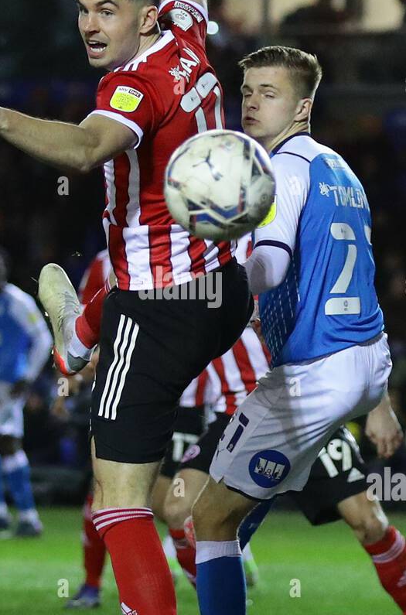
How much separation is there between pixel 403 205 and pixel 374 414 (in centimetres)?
1514

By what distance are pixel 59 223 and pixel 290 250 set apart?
15701 mm

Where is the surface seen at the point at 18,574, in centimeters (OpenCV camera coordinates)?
(-119, 172, 1131)

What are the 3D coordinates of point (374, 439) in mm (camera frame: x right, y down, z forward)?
(626, 479, 6415)

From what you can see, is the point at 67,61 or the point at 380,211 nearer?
the point at 380,211

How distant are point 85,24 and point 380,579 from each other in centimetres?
291

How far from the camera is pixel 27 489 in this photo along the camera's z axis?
47.2 ft

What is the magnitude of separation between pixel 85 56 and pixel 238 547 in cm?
2068

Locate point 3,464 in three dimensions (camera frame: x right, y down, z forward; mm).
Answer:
(-1667, 1312, 14656)

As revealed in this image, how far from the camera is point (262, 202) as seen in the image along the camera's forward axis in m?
5.12

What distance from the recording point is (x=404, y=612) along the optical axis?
24.2ft

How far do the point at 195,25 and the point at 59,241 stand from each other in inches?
608

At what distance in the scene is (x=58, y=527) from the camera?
1527cm

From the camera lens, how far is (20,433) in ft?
48.3

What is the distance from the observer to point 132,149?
5.43m

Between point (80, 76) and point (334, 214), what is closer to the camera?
point (334, 214)

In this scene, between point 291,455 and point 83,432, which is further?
point 83,432

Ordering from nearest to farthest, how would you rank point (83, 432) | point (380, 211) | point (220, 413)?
point (220, 413) → point (83, 432) → point (380, 211)

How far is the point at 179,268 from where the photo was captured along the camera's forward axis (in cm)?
548

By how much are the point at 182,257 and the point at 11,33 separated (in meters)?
21.7

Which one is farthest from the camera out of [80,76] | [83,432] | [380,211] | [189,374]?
[80,76]

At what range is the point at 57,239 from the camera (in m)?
21.3

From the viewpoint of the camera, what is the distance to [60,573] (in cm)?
1141
